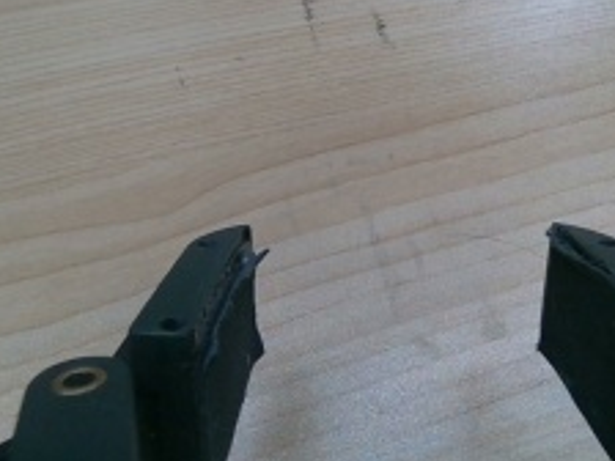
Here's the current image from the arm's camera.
### Does the spot at pixel (404, 185) sit beyond the 8.9cm mark from the camera? Answer yes or no.
Yes

### Find the distance between the spot at pixel (503, 240) and the camera.
14.8cm

### Find the difference in distance from the camera, the spot at pixel (259, 67) versus the spot at pixel (89, 286).
3.2cm

### Is the spot at pixel (418, 127) in front of the spot at pixel (311, 341), as seen from the camera? Answer yes or no.
No

